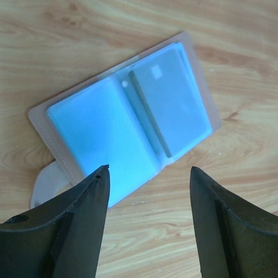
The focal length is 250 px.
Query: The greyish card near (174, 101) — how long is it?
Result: About 8.9 cm
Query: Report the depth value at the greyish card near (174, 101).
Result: About 22.8 cm
